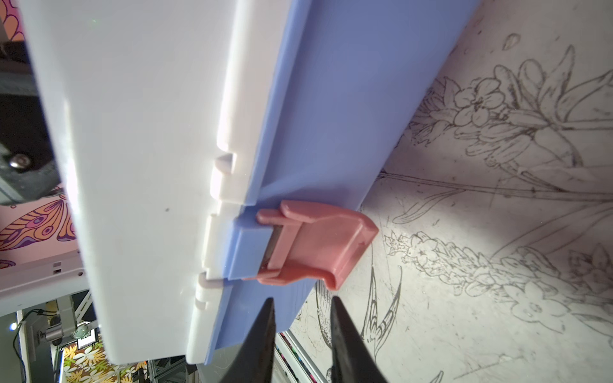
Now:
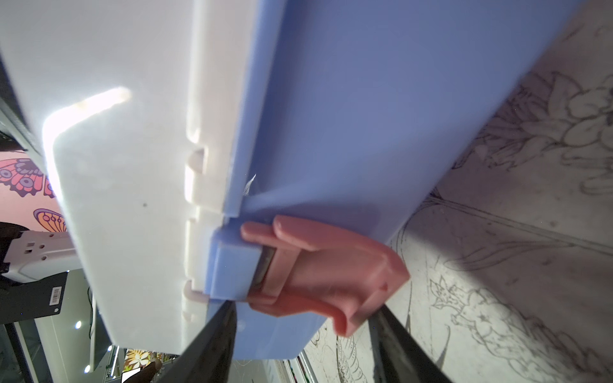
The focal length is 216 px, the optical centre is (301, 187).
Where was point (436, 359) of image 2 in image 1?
[395, 293]
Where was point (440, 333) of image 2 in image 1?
[395, 273]
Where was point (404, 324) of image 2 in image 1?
[370, 275]
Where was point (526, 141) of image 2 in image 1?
[434, 125]
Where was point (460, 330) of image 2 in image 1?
[408, 266]
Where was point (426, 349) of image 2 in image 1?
[387, 289]
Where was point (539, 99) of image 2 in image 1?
[438, 95]
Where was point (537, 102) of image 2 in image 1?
[438, 97]
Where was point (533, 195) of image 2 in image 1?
[441, 161]
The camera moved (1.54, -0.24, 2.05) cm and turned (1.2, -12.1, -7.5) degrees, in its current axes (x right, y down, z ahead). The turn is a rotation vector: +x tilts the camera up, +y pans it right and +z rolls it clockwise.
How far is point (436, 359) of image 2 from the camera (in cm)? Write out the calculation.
In image 1: (395, 293)
Lens distortion: small, but non-square pixels can throw off triangulation
Depth by eye ≈ 11.8 cm
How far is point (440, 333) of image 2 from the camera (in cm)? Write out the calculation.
In image 1: (395, 273)
Lens distortion: small, but non-square pixels can throw off triangulation
Depth by eye ≈ 11.6 cm
